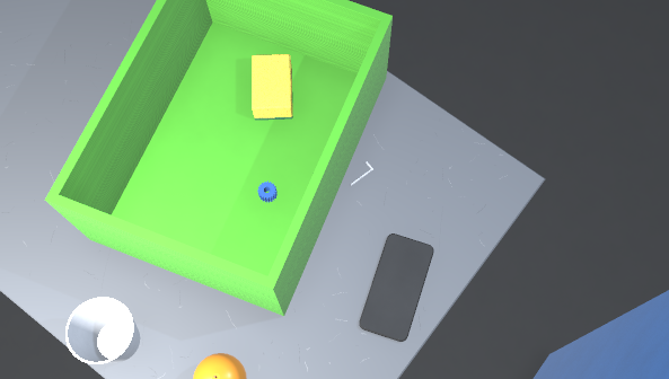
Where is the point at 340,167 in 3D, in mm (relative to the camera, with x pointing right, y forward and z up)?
(8, 1041, 30)

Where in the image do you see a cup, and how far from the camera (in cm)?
(102, 332), 103.1 cm

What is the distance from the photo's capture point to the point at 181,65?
1.142 meters

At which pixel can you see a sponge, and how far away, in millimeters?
(272, 87), 1113 millimeters

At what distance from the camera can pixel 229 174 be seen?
3.643ft

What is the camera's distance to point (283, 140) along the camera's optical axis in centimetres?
112.8

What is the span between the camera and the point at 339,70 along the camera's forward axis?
1168 millimetres

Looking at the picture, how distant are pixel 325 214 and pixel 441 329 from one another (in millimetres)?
882

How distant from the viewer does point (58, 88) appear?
1166 mm

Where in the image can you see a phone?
(396,288)

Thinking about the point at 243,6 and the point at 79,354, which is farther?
the point at 243,6

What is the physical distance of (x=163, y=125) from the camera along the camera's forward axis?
1.139 meters

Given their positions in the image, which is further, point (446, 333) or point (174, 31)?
point (446, 333)

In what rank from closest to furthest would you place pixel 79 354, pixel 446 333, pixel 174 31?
pixel 79 354
pixel 174 31
pixel 446 333

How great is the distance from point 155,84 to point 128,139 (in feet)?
0.290

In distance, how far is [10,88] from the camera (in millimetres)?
1167

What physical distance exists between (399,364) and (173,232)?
1.219ft

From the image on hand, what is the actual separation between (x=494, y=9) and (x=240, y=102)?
1.239 m

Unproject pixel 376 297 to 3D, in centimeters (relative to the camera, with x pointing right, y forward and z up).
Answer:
(5.8, 103.8, -15.0)

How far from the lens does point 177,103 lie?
3.779 ft
